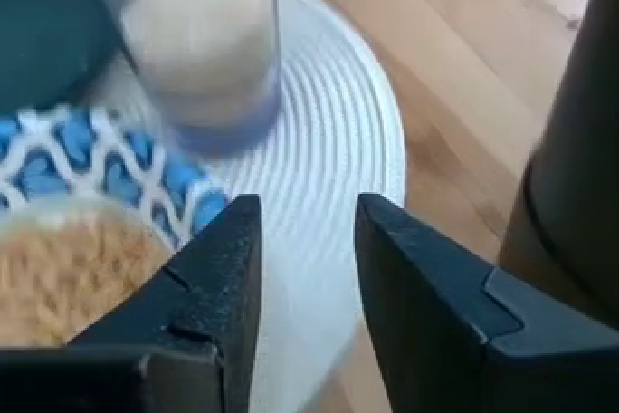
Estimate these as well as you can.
[request] Give the distance from the end effector fingertips to the bowl at (35,258).
1: 17.3 cm
2: 9.4 cm
[reply] 1
